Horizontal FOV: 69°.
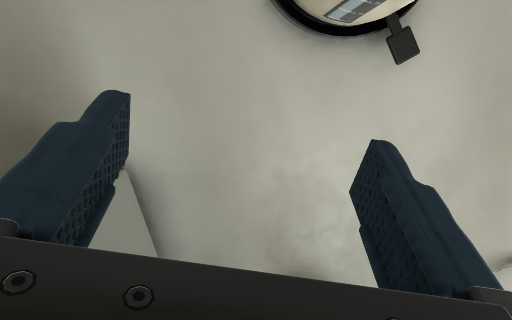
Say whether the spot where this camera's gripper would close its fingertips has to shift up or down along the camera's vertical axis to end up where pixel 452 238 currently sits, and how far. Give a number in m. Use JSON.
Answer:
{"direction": "down", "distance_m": 0.027}

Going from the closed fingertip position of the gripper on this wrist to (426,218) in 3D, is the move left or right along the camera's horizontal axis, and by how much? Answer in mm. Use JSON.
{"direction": "right", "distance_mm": 53}

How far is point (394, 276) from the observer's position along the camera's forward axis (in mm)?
117

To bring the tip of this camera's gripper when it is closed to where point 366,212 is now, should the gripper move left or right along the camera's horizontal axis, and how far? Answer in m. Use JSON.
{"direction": "right", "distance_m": 0.045}

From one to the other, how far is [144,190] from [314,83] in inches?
8.86

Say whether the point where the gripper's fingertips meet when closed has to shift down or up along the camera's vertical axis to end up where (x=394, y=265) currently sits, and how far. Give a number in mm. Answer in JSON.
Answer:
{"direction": "down", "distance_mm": 39}

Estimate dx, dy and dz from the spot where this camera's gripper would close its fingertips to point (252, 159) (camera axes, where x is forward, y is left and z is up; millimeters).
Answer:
(273, 1, -5)

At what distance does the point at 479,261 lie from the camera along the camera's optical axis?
99 mm

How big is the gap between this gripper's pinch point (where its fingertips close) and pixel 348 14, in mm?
217

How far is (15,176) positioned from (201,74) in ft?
1.060

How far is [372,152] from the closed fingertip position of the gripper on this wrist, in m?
0.049

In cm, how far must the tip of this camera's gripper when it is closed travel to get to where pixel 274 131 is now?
26.9

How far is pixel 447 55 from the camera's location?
0.411 meters

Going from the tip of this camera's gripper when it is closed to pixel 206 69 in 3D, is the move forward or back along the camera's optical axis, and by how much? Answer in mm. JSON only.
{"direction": "forward", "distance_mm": 244}

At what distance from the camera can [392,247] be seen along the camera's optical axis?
0.121 m

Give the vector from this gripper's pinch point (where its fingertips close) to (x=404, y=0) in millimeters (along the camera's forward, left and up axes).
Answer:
(121, -112, 111)

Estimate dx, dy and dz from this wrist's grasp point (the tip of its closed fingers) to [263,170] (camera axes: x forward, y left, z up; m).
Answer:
(0.278, -0.012, -0.018)

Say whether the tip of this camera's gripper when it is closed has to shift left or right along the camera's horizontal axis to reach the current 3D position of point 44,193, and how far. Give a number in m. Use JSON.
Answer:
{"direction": "left", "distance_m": 0.046}

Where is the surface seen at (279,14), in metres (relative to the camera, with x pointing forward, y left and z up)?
(0.388, -0.024, 0.150)

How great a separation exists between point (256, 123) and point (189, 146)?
0.258 ft
